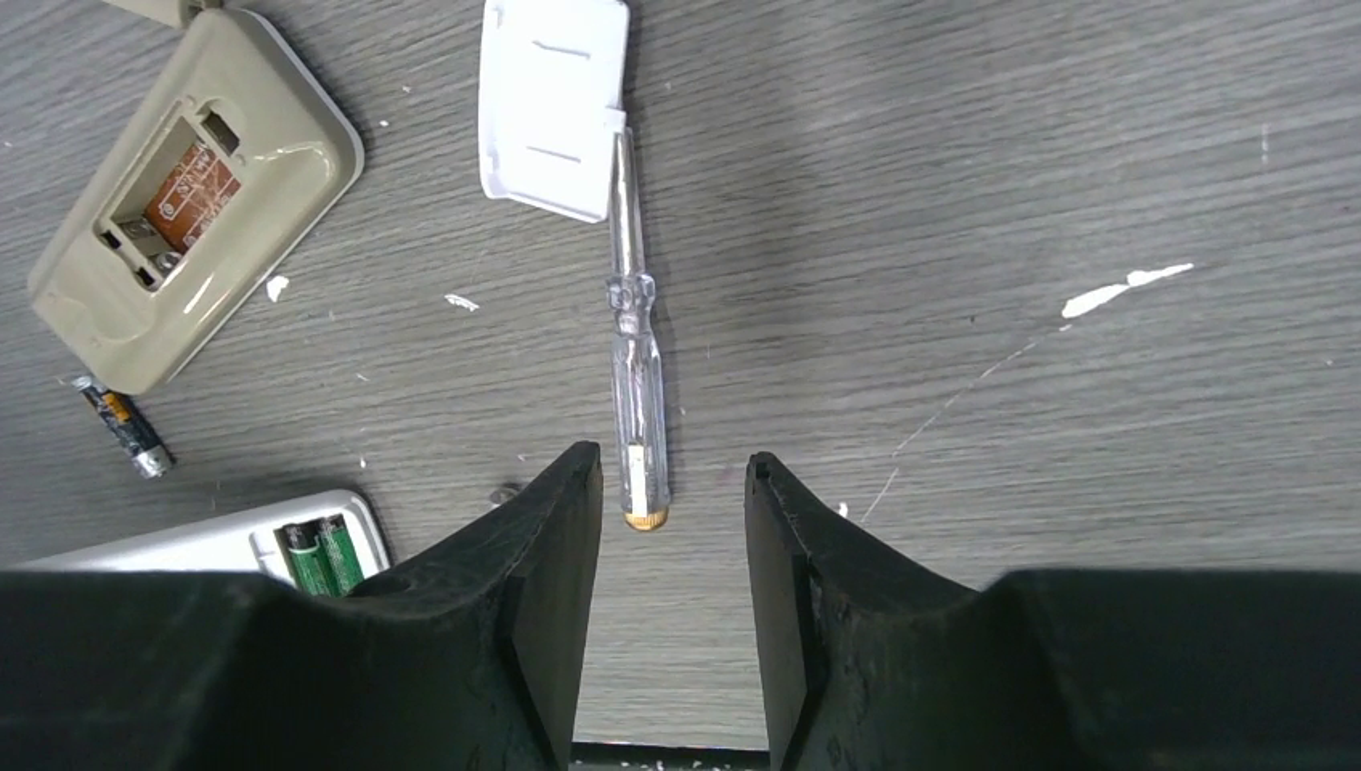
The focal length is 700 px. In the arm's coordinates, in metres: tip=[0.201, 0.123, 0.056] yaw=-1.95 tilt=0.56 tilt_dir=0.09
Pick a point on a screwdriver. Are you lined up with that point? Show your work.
Screwdriver: pixel (636, 357)
Going straight down, the gripper lands at: (719, 388)
Offset right in the image: about -0.021 m
Offset up in the image: about 0.010 m
Image right, in the arm's axes = (cos(yaw), sin(yaw)) = (cos(-1.95), sin(-1.95)) = (-0.370, -0.929)
Image up, in the arm's axes = (-sin(yaw), cos(yaw)) = (0.929, -0.370)
Move = offset right * image right + offset up * image up = -0.021 * (-0.370, -0.929) + 0.010 * (0.929, -0.370) = (0.017, 0.016) m
Goal = tip + move = (0.201, 0.123) + (0.017, 0.016) = (0.218, 0.139) m
Distance to move = sqrt(0.017^2 + 0.016^2) = 0.023 m
Lined up (within 0.02 m)? 0.023 >= 0.02, so no
